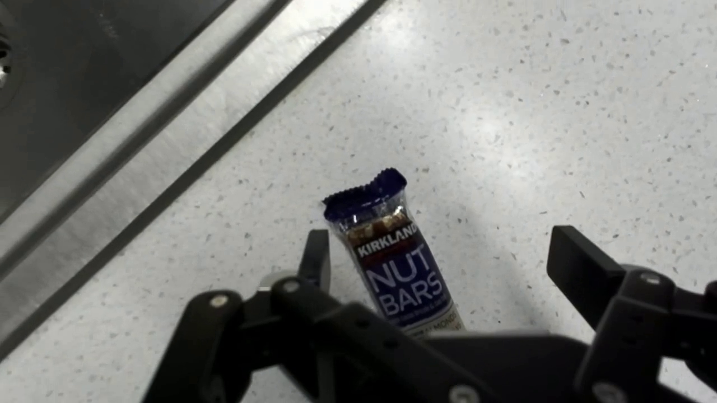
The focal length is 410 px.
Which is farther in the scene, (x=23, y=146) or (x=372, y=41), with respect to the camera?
(x=23, y=146)

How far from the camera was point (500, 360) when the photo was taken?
86mm

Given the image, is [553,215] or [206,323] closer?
[206,323]

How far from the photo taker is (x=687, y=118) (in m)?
0.207

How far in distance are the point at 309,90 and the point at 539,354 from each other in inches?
6.15

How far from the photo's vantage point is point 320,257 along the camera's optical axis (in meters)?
0.135

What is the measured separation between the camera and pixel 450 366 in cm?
7.5

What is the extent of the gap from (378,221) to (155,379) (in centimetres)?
12.3

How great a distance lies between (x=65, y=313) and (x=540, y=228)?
0.807 feet

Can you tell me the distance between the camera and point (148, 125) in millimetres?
202

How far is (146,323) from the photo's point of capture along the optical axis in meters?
0.209

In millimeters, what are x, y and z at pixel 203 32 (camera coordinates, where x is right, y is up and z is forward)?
(-78, 81, 200)

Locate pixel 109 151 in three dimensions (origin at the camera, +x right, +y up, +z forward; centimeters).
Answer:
(-12.6, 2.2, 20.3)

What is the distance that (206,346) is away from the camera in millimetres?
90

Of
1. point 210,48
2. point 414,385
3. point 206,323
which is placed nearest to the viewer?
point 414,385

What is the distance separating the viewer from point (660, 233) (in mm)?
212

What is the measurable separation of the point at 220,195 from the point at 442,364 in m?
0.158

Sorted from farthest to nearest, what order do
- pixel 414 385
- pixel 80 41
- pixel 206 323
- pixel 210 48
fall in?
pixel 80 41
pixel 210 48
pixel 206 323
pixel 414 385

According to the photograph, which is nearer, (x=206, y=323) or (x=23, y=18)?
(x=206, y=323)

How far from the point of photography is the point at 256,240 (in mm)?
207

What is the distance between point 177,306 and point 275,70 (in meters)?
0.129

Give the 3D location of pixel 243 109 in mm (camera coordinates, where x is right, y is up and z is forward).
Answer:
(-57, 42, 197)

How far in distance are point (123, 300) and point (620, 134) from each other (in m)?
0.266
